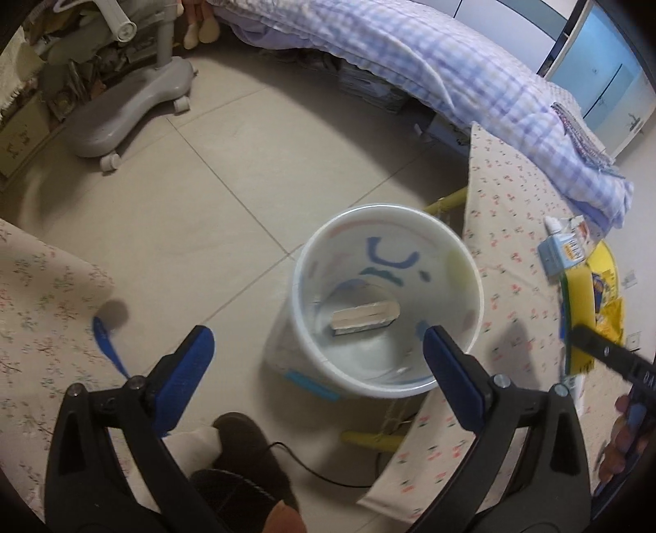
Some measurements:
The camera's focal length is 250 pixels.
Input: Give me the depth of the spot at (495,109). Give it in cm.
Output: 37.9 cm
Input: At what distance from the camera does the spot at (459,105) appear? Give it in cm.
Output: 43.4 cm
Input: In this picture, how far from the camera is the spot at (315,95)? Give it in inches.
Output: 31.5 in
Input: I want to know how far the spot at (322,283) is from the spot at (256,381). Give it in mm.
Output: 266 mm
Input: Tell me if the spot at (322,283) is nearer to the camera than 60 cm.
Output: yes
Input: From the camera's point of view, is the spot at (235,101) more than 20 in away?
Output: yes
